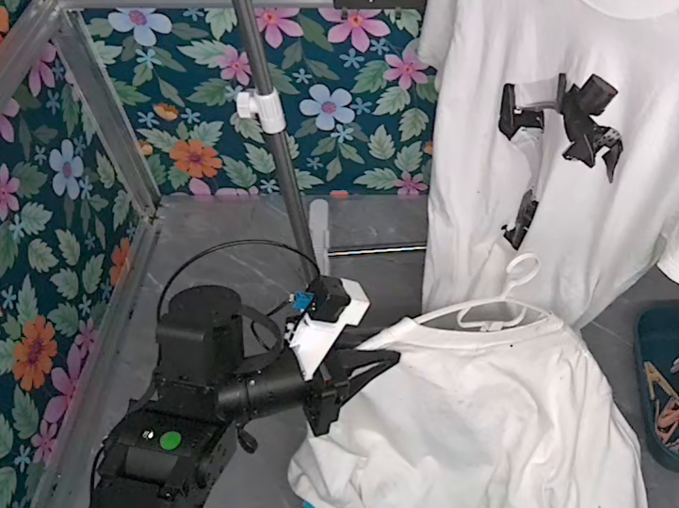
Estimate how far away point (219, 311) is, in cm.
55.4
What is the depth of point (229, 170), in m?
1.21
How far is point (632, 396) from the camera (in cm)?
97.9
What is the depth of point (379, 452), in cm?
79.3
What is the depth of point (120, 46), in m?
1.03
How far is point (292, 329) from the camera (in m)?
0.59
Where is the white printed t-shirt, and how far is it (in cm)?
(593, 123), 76.8 cm
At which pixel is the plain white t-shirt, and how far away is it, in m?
(492, 427), 0.755 m
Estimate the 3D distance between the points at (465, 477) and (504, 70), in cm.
48.3
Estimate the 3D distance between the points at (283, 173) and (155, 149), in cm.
44.1
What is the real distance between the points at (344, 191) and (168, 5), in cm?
41.6
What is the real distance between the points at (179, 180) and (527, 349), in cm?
77.7
